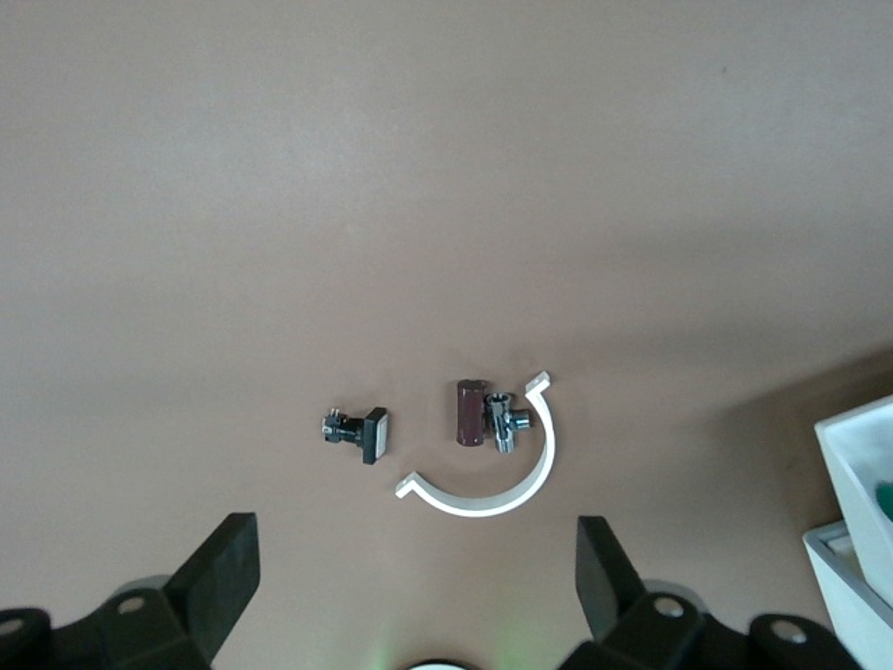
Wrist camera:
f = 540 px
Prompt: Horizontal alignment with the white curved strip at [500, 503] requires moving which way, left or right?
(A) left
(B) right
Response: (B) right

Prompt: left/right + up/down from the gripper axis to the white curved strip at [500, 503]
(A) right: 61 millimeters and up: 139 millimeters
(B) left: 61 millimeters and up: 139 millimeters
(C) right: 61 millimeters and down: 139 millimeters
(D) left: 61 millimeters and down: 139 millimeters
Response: (C) right: 61 millimeters and down: 139 millimeters

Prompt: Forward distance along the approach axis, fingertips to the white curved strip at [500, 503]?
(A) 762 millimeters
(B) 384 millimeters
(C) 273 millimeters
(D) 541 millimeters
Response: (B) 384 millimeters

